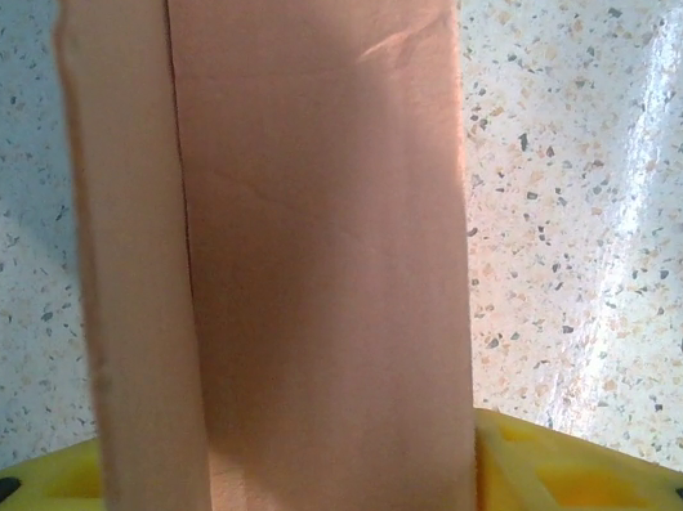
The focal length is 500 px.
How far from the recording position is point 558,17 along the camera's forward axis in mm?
159

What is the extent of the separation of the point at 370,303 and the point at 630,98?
137 millimetres

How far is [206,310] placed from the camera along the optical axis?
7.2cm

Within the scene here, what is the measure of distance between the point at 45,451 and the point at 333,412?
17.7cm

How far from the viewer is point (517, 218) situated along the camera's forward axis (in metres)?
0.167

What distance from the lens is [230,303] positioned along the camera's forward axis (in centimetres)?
7.2

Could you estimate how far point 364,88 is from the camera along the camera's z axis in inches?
2.73

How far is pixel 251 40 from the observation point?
0.224ft

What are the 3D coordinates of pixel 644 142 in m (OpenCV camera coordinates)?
(0.098, -0.036, 0.160)

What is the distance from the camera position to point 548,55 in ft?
0.528

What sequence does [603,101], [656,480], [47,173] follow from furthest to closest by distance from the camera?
1. [47,173]
2. [603,101]
3. [656,480]

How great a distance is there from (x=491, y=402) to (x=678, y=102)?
11.5 centimetres

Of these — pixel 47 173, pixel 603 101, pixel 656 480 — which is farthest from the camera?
pixel 47 173

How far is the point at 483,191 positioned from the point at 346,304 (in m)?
0.110

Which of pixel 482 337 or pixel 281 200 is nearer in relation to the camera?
pixel 281 200

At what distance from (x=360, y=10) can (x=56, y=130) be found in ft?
0.517

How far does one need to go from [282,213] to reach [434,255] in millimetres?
22

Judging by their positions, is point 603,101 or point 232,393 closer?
point 232,393

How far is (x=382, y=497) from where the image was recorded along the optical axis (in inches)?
2.97

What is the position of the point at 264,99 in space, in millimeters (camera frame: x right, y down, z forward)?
(-11, -22, 69)

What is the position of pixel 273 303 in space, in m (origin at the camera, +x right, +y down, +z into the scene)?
(-0.010, 0.007, 0.072)

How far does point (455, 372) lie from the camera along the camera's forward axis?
0.073 meters

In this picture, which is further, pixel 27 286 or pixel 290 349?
pixel 27 286
